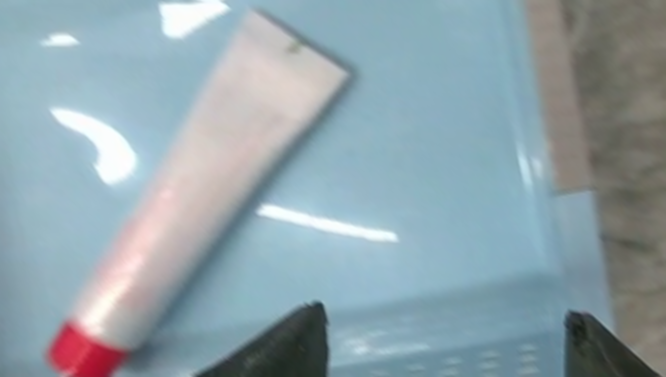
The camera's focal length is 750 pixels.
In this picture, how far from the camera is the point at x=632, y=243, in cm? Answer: From where the picture was taken, the point at x=632, y=243 is about 28.8 centimetres away.
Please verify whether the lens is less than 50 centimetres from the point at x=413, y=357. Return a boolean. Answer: True
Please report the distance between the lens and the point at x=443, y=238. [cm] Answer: The distance between the lens and the point at x=443, y=238 is 30.5 centimetres.
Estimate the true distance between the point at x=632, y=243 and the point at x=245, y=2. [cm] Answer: Between the point at x=632, y=243 and the point at x=245, y=2, the distance is 18.9 centimetres.
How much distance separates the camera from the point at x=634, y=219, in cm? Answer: In camera coordinates, the point at x=634, y=219 has a depth of 28.8 centimetres.
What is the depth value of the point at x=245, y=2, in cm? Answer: By my estimate, the point at x=245, y=2 is 32.7 centimetres from the camera.
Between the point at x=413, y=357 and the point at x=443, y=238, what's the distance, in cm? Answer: The direct distance between the point at x=413, y=357 and the point at x=443, y=238 works out to 5.0 centimetres.
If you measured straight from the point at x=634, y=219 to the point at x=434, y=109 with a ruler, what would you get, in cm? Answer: The distance separating the point at x=634, y=219 and the point at x=434, y=109 is roughly 9.3 centimetres.
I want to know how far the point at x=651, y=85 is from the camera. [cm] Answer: Measured from the camera, the point at x=651, y=85 is 28.6 centimetres away.
